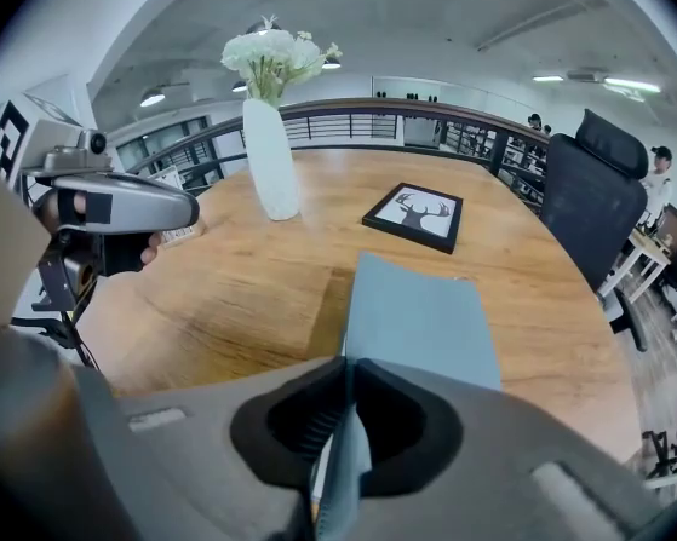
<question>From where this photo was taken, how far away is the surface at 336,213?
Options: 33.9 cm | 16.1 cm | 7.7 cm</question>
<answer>33.9 cm</answer>
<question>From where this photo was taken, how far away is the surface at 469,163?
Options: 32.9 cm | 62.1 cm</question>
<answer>62.1 cm</answer>
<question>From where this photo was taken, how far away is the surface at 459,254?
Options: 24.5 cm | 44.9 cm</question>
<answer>24.5 cm</answer>
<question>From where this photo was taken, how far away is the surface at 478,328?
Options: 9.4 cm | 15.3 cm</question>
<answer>15.3 cm</answer>
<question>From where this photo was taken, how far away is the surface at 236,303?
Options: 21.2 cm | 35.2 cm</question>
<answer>21.2 cm</answer>
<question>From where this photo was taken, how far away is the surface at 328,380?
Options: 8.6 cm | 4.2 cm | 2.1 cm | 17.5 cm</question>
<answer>8.6 cm</answer>
